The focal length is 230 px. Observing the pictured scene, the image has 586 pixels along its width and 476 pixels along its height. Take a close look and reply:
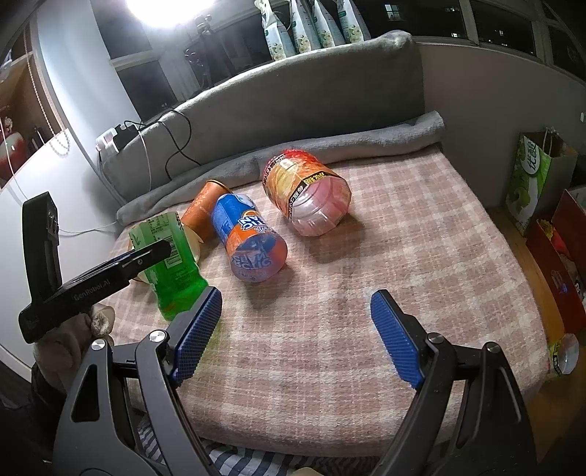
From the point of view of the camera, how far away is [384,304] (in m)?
0.099

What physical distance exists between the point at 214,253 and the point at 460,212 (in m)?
0.342

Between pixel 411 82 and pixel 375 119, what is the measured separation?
0.342ft

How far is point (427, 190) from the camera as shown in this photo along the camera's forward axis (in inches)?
10.42

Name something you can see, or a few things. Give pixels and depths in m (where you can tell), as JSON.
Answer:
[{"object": "green bag", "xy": [531, 183]}, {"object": "blue-orange cup", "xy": [251, 238], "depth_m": 0.219}, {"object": "red-orange cup", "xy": [307, 194], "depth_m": 0.233}]

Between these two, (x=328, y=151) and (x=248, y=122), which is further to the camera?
(x=248, y=122)

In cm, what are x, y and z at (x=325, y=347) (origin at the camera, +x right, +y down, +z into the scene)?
(2.7, 10.1, 17.9)

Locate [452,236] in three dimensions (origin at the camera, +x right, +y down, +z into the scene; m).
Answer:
(0.174, 0.005, 0.205)

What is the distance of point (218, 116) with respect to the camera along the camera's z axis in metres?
0.381

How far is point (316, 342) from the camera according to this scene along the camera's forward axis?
0.185 meters

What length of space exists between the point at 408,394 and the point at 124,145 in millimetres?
709

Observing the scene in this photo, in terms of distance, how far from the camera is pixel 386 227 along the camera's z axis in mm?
250

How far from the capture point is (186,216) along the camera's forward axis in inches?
12.23

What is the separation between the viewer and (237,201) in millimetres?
280

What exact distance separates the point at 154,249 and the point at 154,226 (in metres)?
0.023

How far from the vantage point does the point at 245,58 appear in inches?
35.29

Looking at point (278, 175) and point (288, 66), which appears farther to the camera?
point (288, 66)

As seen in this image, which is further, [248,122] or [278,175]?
[248,122]
